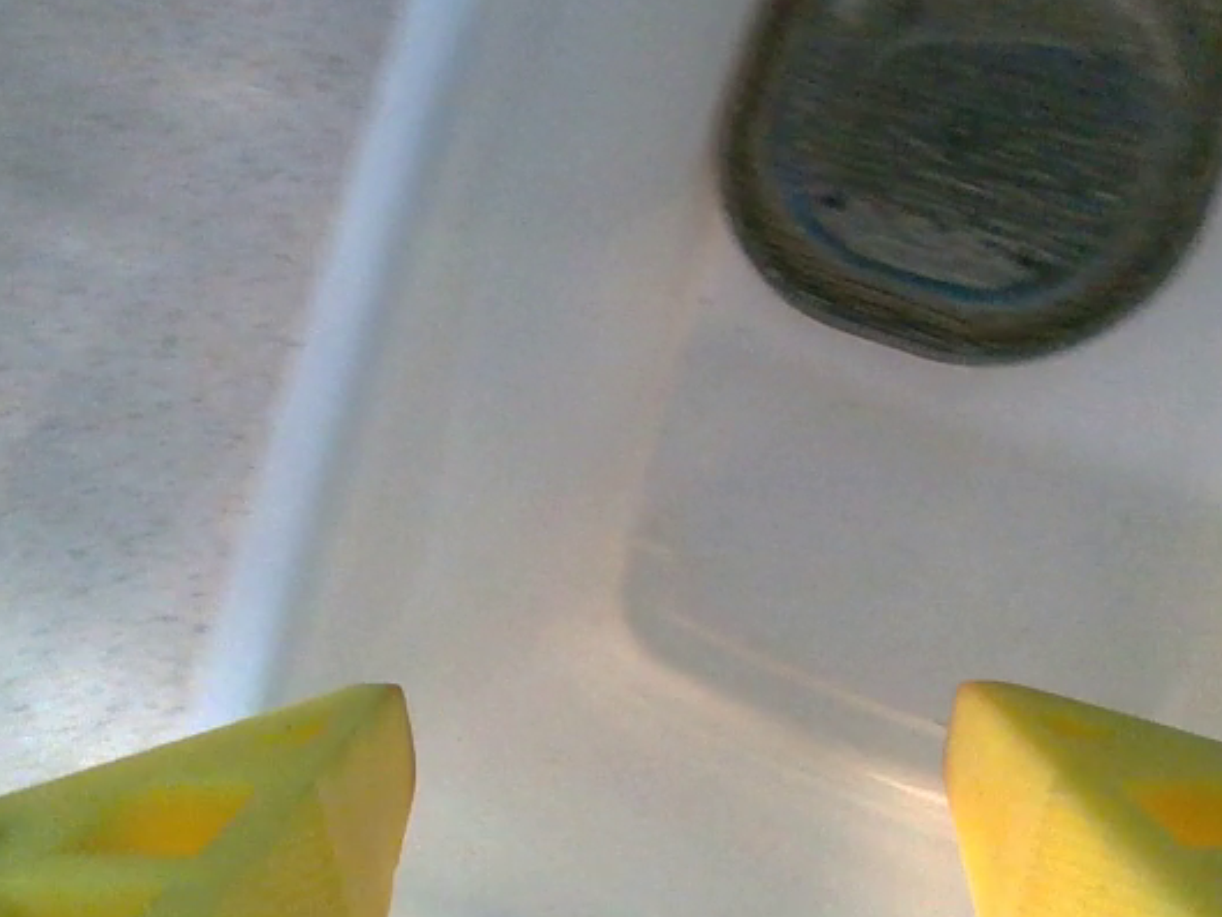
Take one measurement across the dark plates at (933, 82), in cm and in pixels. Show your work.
True size ≈ 14.8 cm
Opposite edges: (761, 13), (1213, 194)
Size in pixels = √((1213 − 761)² + (194 − 13)²) = 487 px
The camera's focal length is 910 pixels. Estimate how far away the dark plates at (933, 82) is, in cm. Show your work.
Depth = focal length × true size / size in pixels = 910 × 14.8 / 487 = 27.7 cm
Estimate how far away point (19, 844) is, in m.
0.06
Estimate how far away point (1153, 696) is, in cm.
28.4
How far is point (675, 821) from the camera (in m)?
0.32
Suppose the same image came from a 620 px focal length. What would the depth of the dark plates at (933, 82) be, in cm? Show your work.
Depth = focal length × true size / size in pixels = 620 × 14.8 / 487 = 18.8 cm
